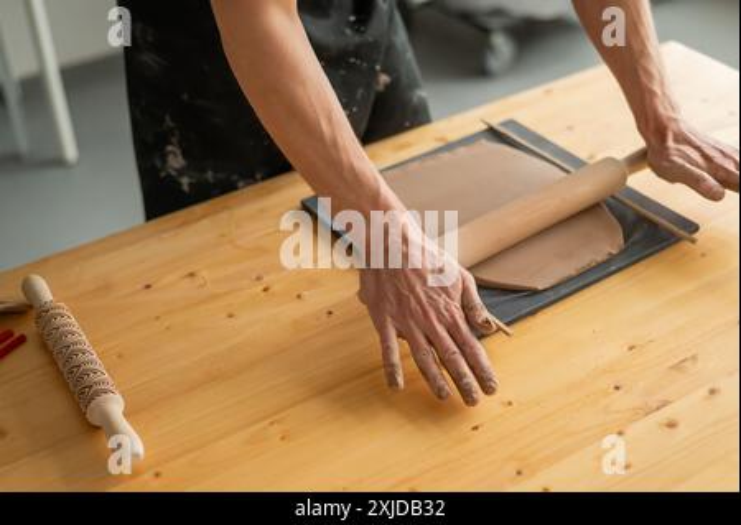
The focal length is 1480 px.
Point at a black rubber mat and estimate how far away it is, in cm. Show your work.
Pixel: (631, 229)
Opposite edges: (305, 199), (694, 232)
Span in pixels = √((694 - 305)² + (232 - 199)²) = 390 px
Physical span ≈ 42.0 cm
Distance from the camera = focal length × physical span / span in pixels = 1480 × 42.0 / 390 = 159.4 cm
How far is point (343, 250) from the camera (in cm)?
163.7
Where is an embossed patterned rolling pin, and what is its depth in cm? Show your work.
Pixel: (79, 364)
Opposite edges: (27, 277), (137, 458)
Span in pixels = √((137 - 27)² + (458 - 277)²) = 212 px
Physical span ≈ 20.9 cm
Distance from the camera = focal length × physical span / span in pixels = 1480 × 20.9 / 212 = 145.9 cm
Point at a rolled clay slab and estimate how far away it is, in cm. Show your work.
Pixel: (517, 213)
Opposite edges: (386, 176), (623, 239)
Span in pixels = √((623 - 386)² + (239 - 176)²) = 245 px
Physical span ≈ 27.0 cm
Distance from the camera = focal length × physical span / span in pixels = 1480 × 27.0 / 245 = 163.1 cm
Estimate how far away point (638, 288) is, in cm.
156.9
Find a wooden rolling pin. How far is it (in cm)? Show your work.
Pixel: (550, 204)
Opposite edges: (442, 241), (646, 165)
Span in pixels = √((646 - 442)² + (241 - 165)²) = 218 px
Physical span ≈ 23.7 cm
Distance from the camera = focal length × physical span / span in pixels = 1480 × 23.7 / 218 = 160.9 cm
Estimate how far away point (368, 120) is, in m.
1.861
